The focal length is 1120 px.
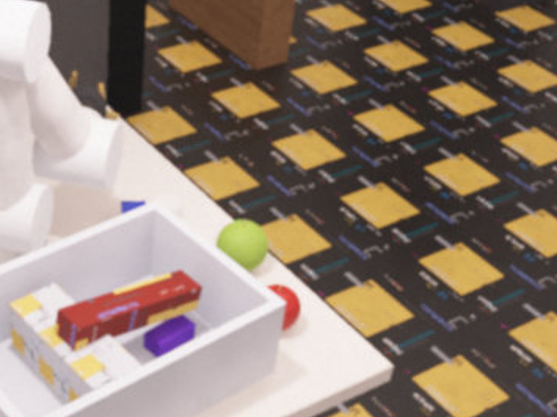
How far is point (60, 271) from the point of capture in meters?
1.45

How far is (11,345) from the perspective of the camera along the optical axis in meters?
1.44

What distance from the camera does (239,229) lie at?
5.217ft

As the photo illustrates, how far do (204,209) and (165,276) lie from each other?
0.975ft

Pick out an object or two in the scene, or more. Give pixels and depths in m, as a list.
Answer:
- box (126, 309): 1.371 m
- block (168, 336): 1.453 m

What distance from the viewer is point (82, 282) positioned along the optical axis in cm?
149.3

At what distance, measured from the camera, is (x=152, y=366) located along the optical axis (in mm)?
1276

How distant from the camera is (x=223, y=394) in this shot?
1.40 metres

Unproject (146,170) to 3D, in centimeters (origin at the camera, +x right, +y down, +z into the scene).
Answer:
(-21.3, -6.2, 180.6)

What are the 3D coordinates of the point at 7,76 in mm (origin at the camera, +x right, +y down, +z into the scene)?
(-326, -160, 1330)

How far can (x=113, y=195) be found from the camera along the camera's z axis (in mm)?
1740

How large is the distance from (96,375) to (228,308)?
23.2 cm

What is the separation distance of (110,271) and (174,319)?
0.388 ft

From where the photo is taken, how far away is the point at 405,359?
2494 mm
